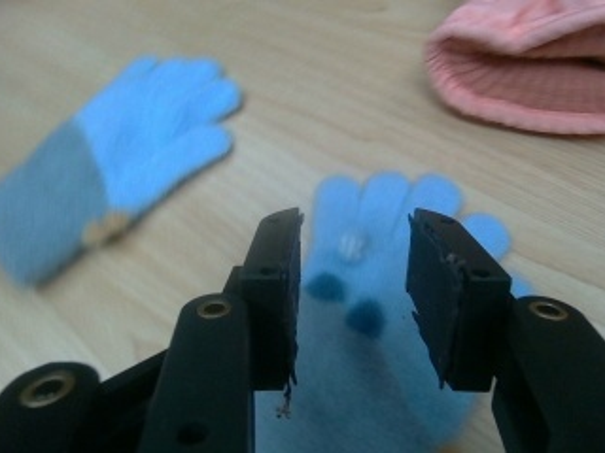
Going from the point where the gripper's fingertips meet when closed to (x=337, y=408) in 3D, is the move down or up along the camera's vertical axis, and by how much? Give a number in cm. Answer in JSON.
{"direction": "down", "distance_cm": 5.3}

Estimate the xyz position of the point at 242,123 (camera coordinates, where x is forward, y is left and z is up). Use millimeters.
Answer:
(204, 29, 51)

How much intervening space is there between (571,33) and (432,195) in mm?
78

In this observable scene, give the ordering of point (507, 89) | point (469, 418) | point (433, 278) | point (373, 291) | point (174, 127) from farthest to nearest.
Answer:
1. point (174, 127)
2. point (507, 89)
3. point (373, 291)
4. point (469, 418)
5. point (433, 278)

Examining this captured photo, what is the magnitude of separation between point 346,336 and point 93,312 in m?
0.098

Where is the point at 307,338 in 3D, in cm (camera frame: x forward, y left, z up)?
(14.6, -0.2, -4.0)

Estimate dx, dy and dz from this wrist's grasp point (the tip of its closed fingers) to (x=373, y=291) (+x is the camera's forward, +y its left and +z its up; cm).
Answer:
(4.0, -1.4, -1.8)

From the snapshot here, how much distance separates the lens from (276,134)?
0.198 m

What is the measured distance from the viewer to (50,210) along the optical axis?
17.0 centimetres

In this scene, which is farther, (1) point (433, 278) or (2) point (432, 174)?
(2) point (432, 174)

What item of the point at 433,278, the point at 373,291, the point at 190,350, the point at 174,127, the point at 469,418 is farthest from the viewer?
the point at 174,127

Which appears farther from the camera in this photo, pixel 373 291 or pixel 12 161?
pixel 12 161

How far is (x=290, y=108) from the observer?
0.676 ft

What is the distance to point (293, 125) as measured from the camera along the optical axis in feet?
0.656

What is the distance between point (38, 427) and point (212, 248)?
0.392 feet

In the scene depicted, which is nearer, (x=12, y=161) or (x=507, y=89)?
(x=507, y=89)

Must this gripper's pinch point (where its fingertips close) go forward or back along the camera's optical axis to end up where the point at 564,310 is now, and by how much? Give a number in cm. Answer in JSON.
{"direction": "back", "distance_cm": 4.5}

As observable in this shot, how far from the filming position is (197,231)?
0.573 ft

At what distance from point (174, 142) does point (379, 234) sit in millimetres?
102

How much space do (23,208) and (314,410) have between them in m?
0.142

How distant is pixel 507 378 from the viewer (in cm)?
6.2

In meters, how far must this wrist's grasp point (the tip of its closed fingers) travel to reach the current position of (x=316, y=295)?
0.046

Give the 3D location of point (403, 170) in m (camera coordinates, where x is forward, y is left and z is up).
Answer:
(0.180, -0.045, 0.025)

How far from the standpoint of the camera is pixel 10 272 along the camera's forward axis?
15.9 cm

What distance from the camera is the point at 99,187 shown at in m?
0.177

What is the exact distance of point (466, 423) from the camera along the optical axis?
0.127 meters
